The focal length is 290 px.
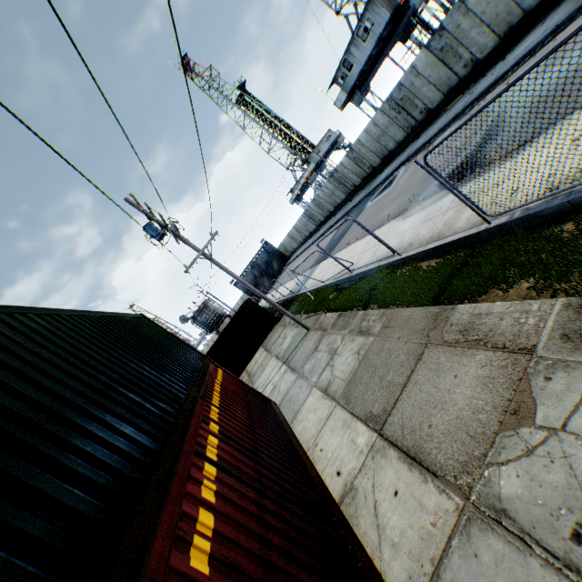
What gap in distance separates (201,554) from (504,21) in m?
21.3

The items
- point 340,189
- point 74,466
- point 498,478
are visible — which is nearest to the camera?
point 74,466

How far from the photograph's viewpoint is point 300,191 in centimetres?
5406

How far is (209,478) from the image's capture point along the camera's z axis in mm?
3309

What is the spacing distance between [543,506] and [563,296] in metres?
2.79

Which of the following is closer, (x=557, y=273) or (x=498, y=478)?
(x=498, y=478)

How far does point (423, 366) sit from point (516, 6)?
57.9 ft

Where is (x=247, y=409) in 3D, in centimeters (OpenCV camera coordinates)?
(-113, 311, 764)

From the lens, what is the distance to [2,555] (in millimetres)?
1405

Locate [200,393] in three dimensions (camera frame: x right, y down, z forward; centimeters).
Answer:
(-181, 204, 582)

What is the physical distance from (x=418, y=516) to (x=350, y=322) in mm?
6416

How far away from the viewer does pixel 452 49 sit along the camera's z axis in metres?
15.6

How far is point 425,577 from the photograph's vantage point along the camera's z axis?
10.7 feet

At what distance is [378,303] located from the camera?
9180mm

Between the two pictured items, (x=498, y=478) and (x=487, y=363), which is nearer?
(x=498, y=478)

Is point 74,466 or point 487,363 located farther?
point 487,363

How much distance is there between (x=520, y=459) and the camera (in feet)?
10.4

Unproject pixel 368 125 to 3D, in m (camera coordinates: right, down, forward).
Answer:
(6.05, -12.91, 22.64)

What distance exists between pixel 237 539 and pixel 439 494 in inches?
102

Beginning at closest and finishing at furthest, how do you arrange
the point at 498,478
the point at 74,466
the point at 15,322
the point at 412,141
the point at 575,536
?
the point at 74,466, the point at 575,536, the point at 498,478, the point at 15,322, the point at 412,141

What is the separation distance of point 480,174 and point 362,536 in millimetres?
9230

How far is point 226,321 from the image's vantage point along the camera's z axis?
52.0m

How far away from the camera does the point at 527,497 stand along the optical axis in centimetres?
292
